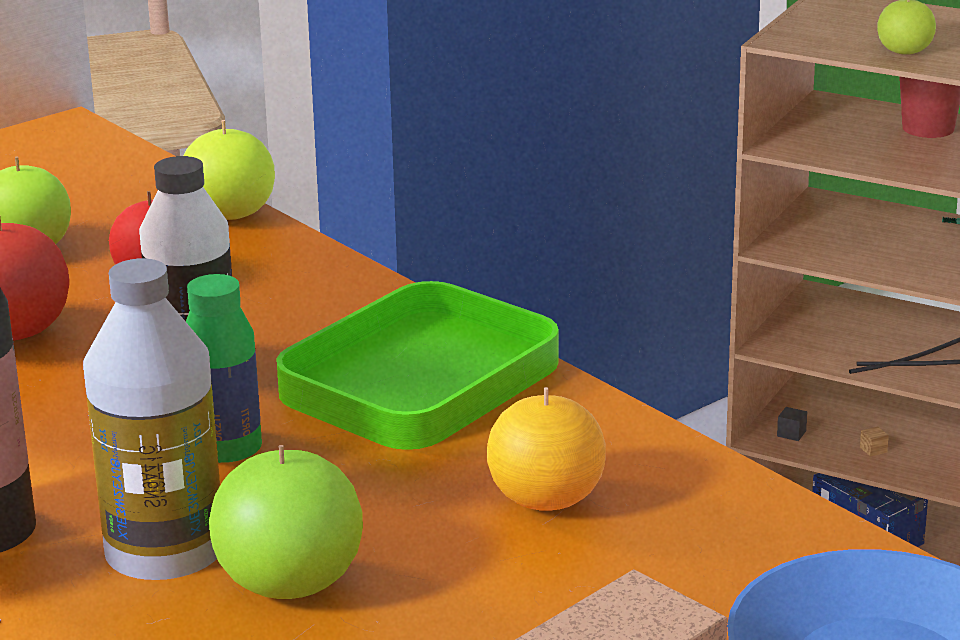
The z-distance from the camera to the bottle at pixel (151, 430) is 44.9 inches.
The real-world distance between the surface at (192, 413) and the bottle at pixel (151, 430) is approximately 0.9 inches.
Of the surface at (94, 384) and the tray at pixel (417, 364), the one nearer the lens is the surface at (94, 384).
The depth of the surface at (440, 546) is 47.5 inches.
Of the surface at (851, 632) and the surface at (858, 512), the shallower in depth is the surface at (851, 632).
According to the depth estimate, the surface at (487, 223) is 107.4 inches from the camera.
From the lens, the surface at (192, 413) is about 45.2 inches away.
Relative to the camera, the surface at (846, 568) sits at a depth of 45.1 inches.
